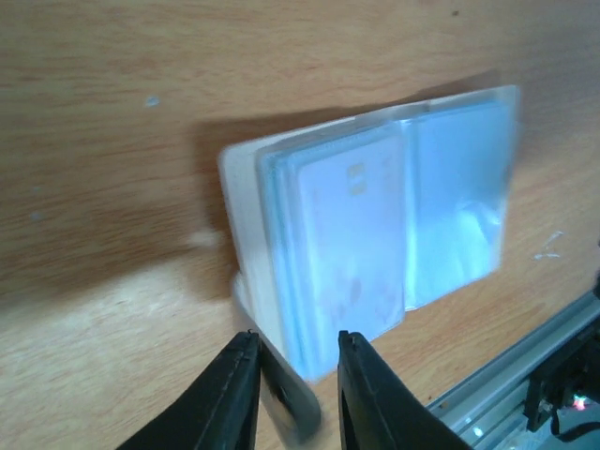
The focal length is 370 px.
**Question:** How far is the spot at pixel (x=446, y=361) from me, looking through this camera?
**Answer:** roughly 0.242 metres

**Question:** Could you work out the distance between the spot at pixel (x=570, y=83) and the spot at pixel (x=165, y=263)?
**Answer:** roughly 0.265 metres

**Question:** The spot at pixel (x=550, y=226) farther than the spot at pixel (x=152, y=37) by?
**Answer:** roughly 0.173 metres

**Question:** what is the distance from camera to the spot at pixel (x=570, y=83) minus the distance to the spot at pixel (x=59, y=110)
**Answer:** roughly 0.138 metres

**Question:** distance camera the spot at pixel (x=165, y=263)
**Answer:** roughly 0.120 metres

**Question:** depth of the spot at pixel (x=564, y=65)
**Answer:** roughly 0.223 metres

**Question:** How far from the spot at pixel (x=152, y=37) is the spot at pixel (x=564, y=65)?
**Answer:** roughly 0.242 metres

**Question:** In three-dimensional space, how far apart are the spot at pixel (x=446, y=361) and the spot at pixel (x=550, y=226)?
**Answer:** roughly 0.132 metres

